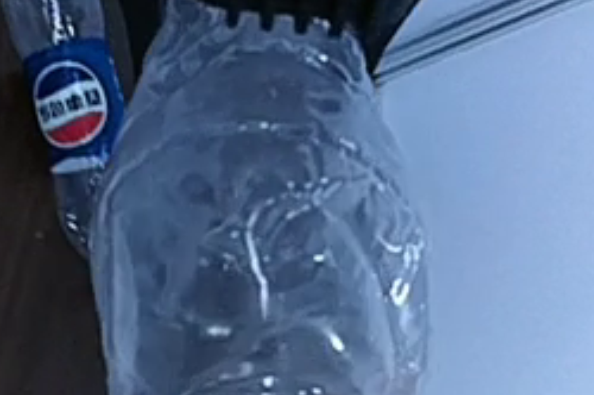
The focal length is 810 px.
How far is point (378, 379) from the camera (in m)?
0.107
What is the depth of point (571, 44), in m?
0.783
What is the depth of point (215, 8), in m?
0.148
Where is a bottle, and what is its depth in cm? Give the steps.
Position in the image: (51, 1)
Edges: (34, 109), (119, 86)
Span in pixels = √((119 − 34)² + (109 − 86)²) = 88 px
Physical span ≈ 5.5 cm
Depth = focal length × physical span / span in pixels = 810 × 5.5 / 88 = 50.6 cm
